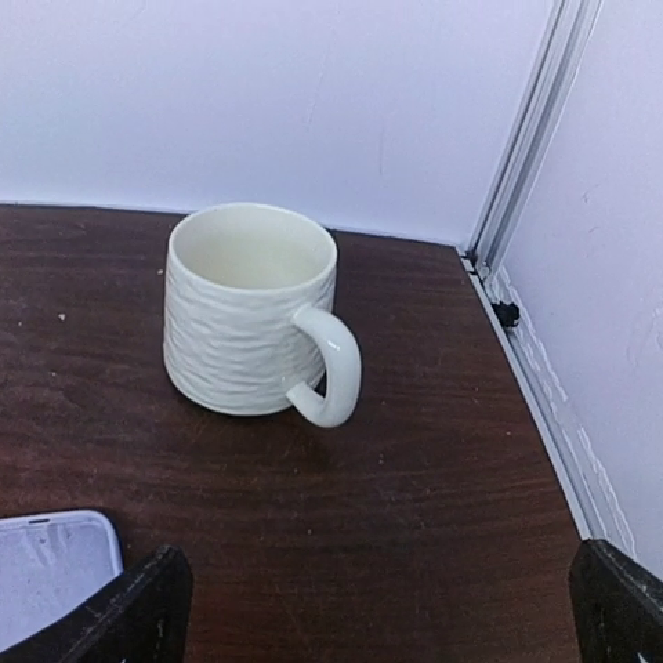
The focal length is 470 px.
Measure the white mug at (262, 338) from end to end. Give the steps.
Real span ≈ 12.1 cm
Opposite edges: (260, 413), (266, 206)
Apparent span = √((266 - 260)² + (413 - 206)²) = 207 px
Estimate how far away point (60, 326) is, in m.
0.267
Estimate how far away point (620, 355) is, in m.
0.315
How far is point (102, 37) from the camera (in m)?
0.315
